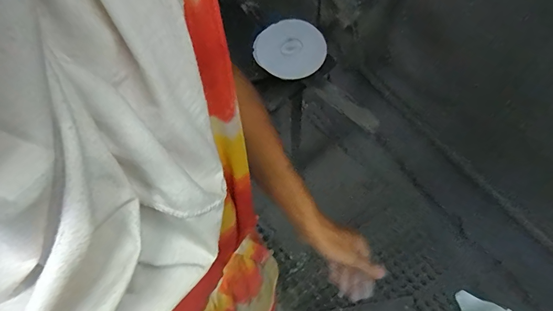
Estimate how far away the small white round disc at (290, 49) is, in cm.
94.5
